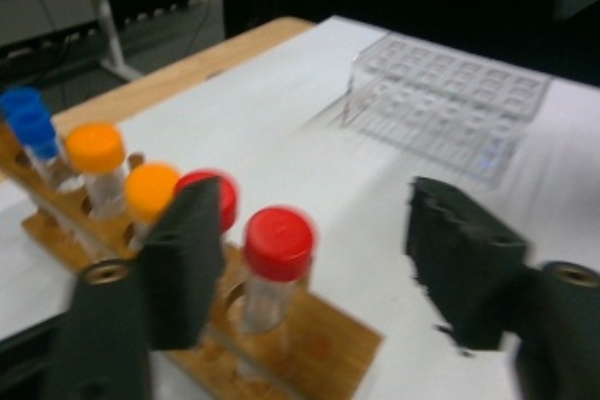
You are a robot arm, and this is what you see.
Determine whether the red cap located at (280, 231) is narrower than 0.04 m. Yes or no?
yes

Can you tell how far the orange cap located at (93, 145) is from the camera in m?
0.144 m

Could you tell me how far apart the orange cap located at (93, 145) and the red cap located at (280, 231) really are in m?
0.085 m

